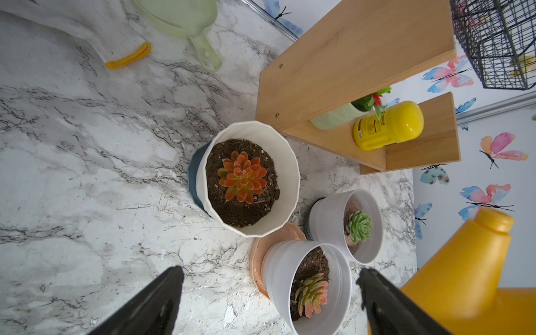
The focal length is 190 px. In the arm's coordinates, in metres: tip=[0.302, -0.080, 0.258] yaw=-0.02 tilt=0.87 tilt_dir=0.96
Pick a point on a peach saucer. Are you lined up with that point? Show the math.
Peach saucer: at (289, 233)
Spot straight below the gripper: (185, 235)
Offset right in the picture ≈ 0.199 m
Offset up in the picture ≈ -0.006 m
Picture right, in the arm's axes = (cos(yaw), sin(yaw)) = (cos(-0.02), sin(-0.02)) = (1.000, -0.020)
Picture up, in the arm's axes = (-sin(yaw), cos(yaw)) = (0.020, 1.000)
Move = offset right * picture right + offset up * picture up = 0.199 * (1.000, -0.020) + (-0.006) * (0.020, 1.000) = (0.199, -0.010) m
New position = tip + move = (0.302, -0.080) + (0.199, -0.010) = (0.501, -0.090) m
Length of the move = sqrt(0.199^2 + (-0.010)^2) = 0.199 m
Lined up (within 0.02 m)? 0.199 >= 0.02, so no
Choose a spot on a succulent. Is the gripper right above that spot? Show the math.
Succulent: at (243, 173)
Spot straight below the gripper: (185, 235)
Offset right in the picture ≈ 0.043 m
Offset up in the picture ≈ 0.078 m
Picture right, in the arm's axes = (cos(yaw), sin(yaw)) = (cos(-0.02), sin(-0.02)) = (1.000, -0.020)
Picture up, in the arm's axes = (-sin(yaw), cos(yaw)) = (0.020, 1.000)
Move = offset right * picture right + offset up * picture up = 0.043 * (1.000, -0.020) + 0.078 * (0.020, 1.000) = (0.045, 0.077) m
New position = tip + move = (0.302, -0.080) + (0.045, 0.077) = (0.347, -0.003) m
Length of the move = sqrt(0.045^2 + 0.077^2) = 0.089 m
Lined up (within 0.02 m)? 0.089 >= 0.02, so no
